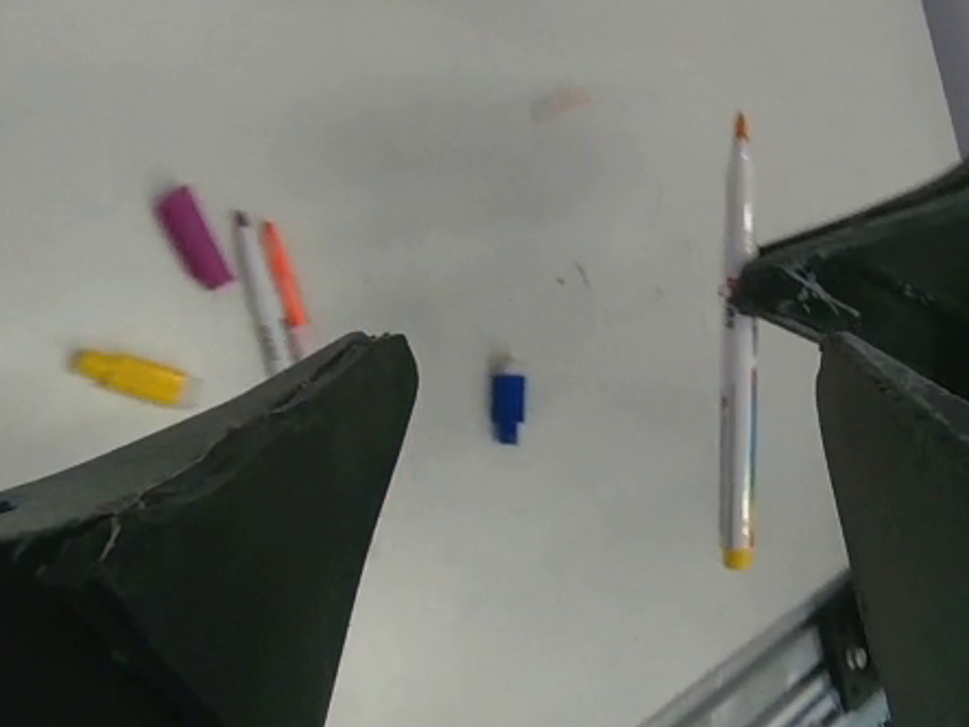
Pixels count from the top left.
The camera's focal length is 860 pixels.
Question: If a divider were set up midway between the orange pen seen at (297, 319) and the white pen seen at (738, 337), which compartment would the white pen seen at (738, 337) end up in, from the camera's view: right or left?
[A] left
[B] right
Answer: B

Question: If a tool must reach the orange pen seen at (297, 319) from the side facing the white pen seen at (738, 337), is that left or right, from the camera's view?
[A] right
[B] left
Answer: A

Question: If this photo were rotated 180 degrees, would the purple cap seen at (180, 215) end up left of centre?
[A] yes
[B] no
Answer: B

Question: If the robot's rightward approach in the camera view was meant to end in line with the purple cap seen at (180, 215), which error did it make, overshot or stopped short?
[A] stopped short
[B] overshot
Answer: B

